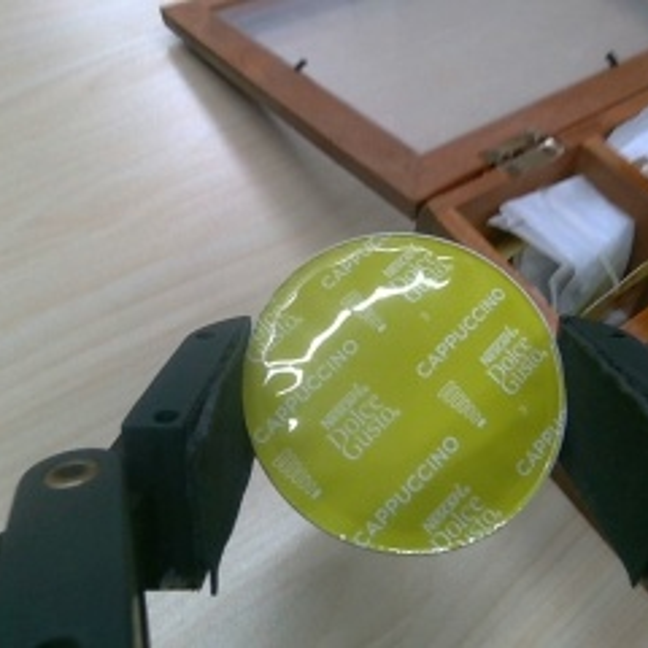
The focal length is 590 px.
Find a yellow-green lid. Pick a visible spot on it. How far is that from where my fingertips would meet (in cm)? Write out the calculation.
Where the fingertips would meet: pixel (398, 363), depth: about 11.4 cm
Yellow-green lid: pixel (406, 400), depth: about 8.9 cm
Ahead = object depth - fingertip depth = 8.9 - 11.4 = -2.5 cm
Right of the fingertips: about -0.1 cm
Down from the fingertips: about 0.4 cm
Straight-line distance = sqrt(ahead^2 + right^2 + down^2) = sqrt((-2.5)^2 + (-0.1)^2 + 0.4^2) = 2.5 cm
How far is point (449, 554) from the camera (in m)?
0.168
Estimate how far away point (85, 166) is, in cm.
23.9
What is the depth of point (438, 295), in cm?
9.3
